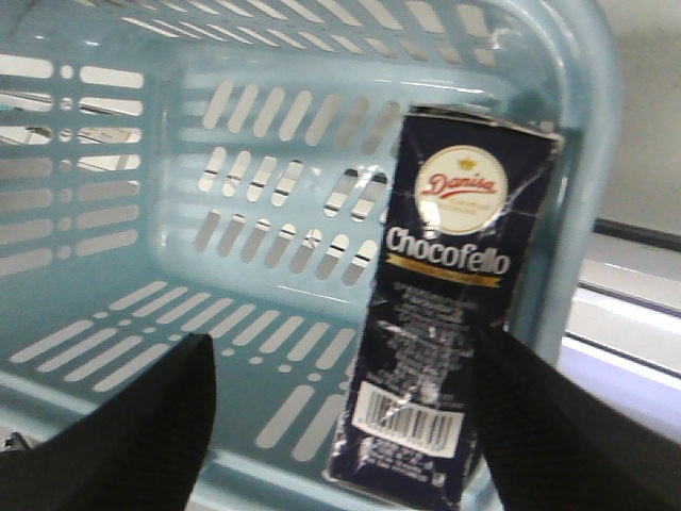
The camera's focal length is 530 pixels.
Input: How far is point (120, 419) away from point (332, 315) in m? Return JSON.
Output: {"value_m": 0.244}
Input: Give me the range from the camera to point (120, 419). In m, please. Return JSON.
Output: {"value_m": 0.081}
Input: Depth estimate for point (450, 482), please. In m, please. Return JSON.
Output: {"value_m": 0.153}
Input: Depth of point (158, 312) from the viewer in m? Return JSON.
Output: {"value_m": 0.313}
